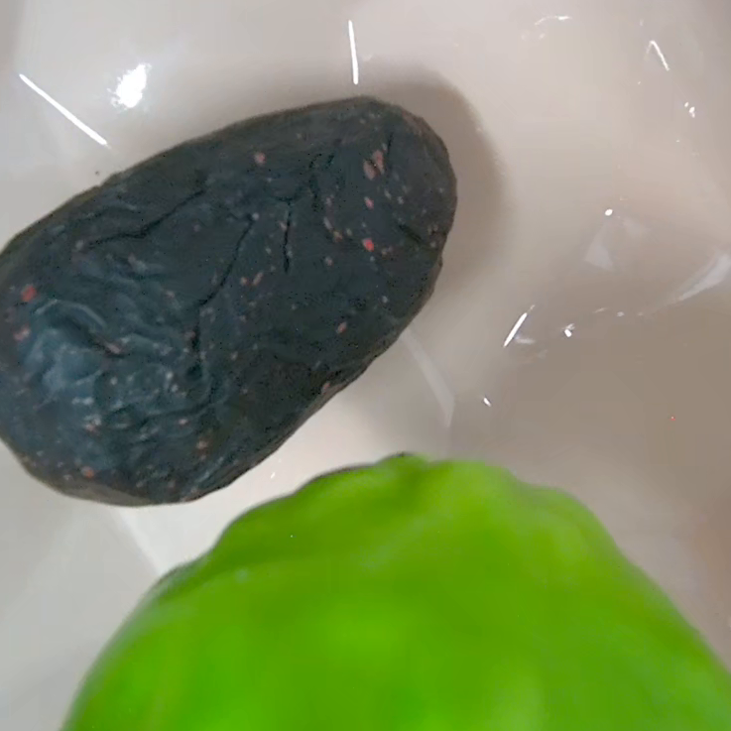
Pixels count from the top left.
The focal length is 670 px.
[request] The dark bumpy avocado at x=191, y=304 length?
[reply] 9.0 cm.
[request] Estimate depth: the dark bumpy avocado at x=191, y=304.
[reply] 10.4 cm.
